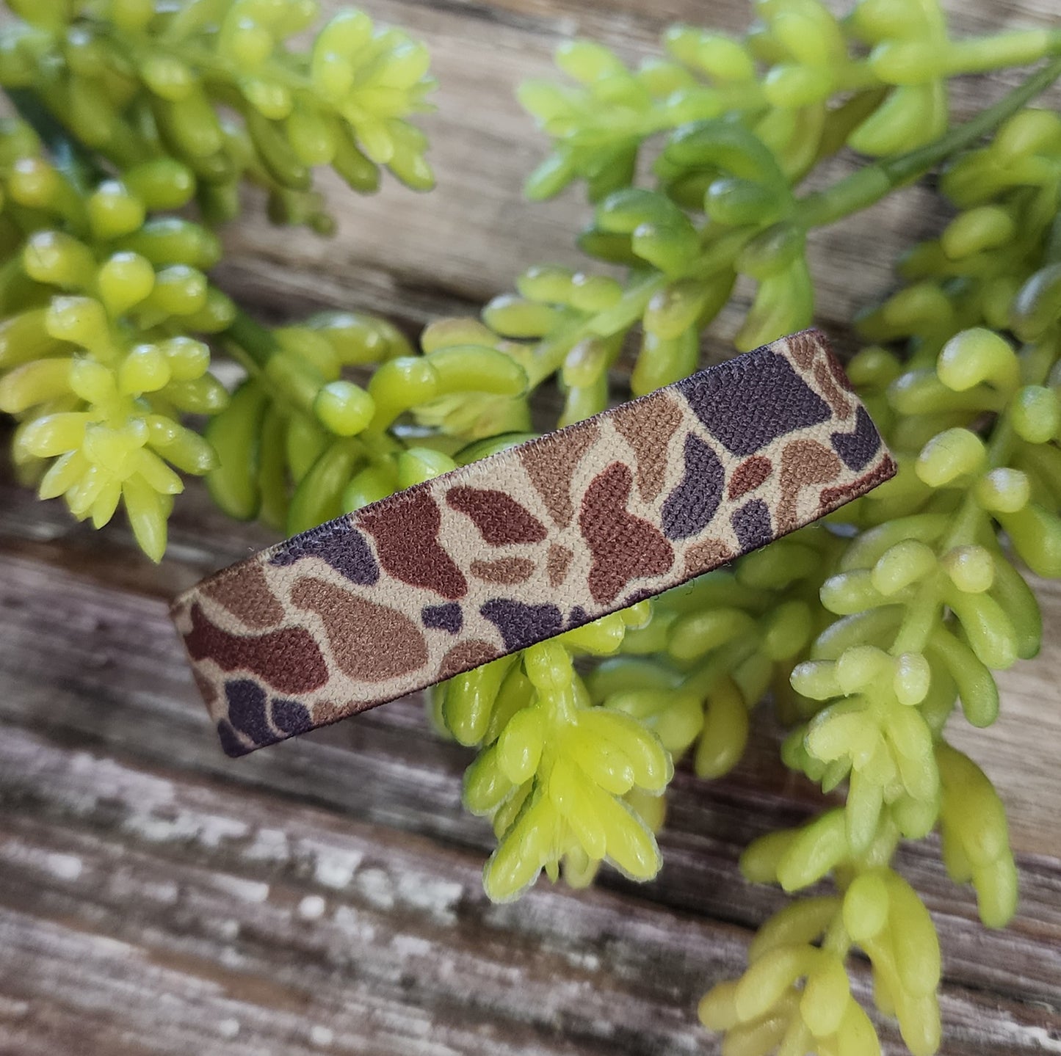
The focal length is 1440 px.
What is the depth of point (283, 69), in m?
0.163
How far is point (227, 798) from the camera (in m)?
0.184
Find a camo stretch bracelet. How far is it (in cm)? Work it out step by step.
Pixel: (529, 542)
Opposite edges: (200, 679), (863, 409)
Apparent size = √((863 − 200)² + (679 − 409)²) = 716 px
Physical size ≈ 7.4 cm
Distance = focal length × physical size / apparent size = 1440 × 7.4 / 716 = 14.9 cm
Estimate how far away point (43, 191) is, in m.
0.158
